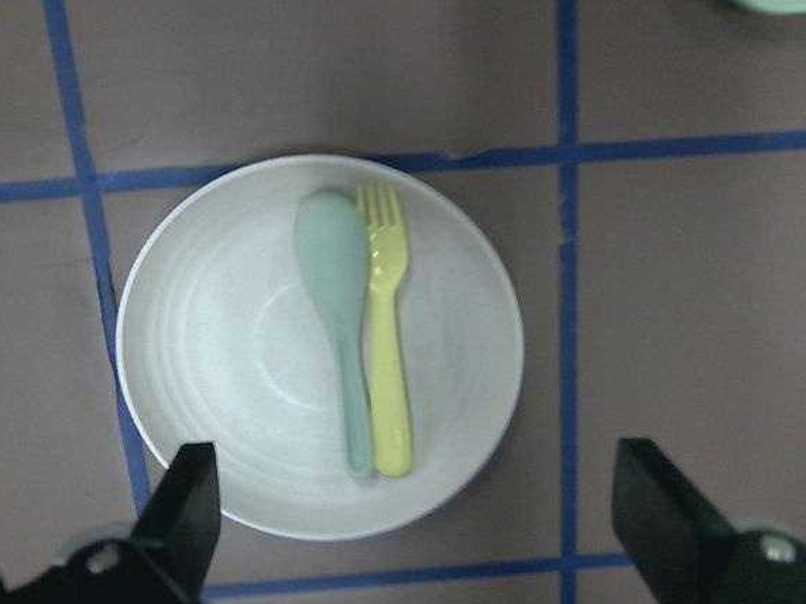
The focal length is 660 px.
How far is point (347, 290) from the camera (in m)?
0.33
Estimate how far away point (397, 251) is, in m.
0.33
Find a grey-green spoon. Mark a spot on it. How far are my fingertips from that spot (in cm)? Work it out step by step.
Where the fingertips would meet: pixel (414, 461), depth: about 15.9 cm
Grey-green spoon: pixel (329, 233), depth: about 32.1 cm
Ahead = object depth - fingertip depth = 32.1 - 15.9 = 16.2 cm
Right of the fingertips: about -3.0 cm
Down from the fingertips: about -7.2 cm
Total distance = sqrt(ahead^2 + right^2 + down^2) = sqrt(16.2^2 + (-3.0)^2 + (-7.2)^2) = 18.0 cm
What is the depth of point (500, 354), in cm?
35.2
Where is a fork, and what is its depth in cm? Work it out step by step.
Location: (376, 198)
Edges: (380, 182), (399, 476)
Size in pixels = sqrt((399 - 380)^2 + (476 - 182)^2) = 295 px
Actual size: about 15.5 cm
Depth = focal length * actual size / size in pixels = 660 * 15.5 / 295 = 34.7 cm
